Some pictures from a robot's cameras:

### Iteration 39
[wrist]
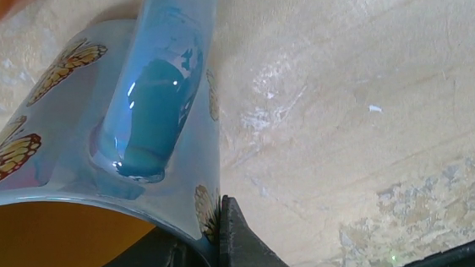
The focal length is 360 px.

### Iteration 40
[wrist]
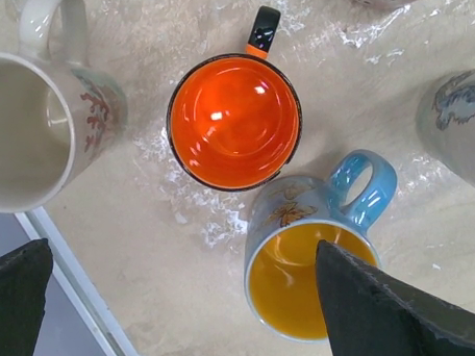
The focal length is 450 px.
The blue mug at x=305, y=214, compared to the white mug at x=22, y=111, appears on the right side in the image.
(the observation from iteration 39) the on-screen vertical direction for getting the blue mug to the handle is up
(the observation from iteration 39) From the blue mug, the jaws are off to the right as seen in the photo.
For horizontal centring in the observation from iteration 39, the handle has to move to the right.
